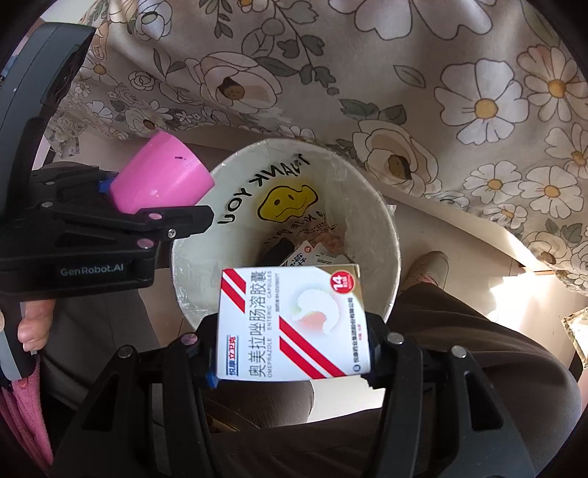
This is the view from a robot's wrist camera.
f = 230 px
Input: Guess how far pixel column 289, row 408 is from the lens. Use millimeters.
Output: 300 millimeters
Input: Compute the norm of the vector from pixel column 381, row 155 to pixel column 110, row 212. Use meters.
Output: 0.207 meters
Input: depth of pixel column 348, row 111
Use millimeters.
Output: 147 millimeters
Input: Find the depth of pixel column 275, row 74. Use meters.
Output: 0.119 meters
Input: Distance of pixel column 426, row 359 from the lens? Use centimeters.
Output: 6.6 centimeters
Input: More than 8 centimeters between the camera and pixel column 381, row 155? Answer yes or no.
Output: yes
